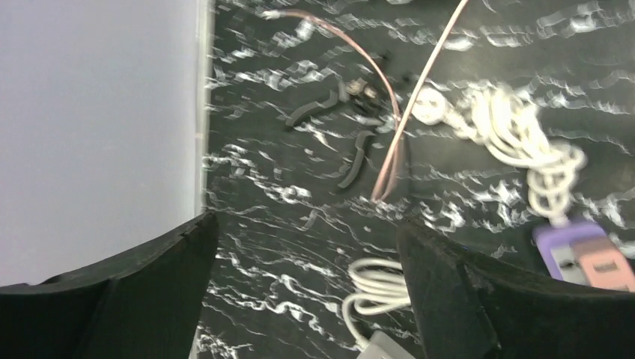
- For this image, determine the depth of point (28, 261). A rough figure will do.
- 377 mm
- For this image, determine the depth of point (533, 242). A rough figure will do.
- 312 mm
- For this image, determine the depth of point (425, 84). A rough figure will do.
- 350 mm
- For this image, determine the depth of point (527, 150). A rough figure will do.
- 278 mm
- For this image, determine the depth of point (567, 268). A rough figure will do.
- 276 mm
